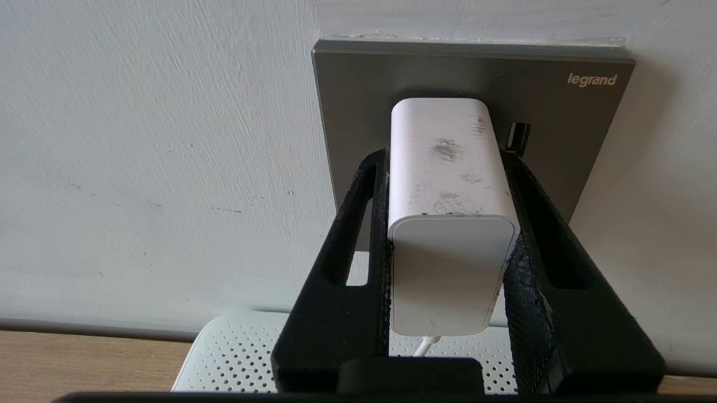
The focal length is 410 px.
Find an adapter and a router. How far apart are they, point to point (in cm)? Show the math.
Adapter: pixel (451, 199), depth: about 9.1 cm
Router: pixel (235, 352), depth: about 20.5 cm
Gap across the image: about 12.6 cm
Depth gap = 20.5 - 9.1 = 11.4 cm
Straight-line distance = sqrt(gap across the image^2 + depth gap^2) = sqrt(12.6^2 + 11.4^2) = 17.0 cm
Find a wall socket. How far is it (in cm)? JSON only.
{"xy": [569, 130], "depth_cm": 11.8}
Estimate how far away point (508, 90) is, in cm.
11.0
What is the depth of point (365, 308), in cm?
7.4
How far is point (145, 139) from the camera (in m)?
0.145
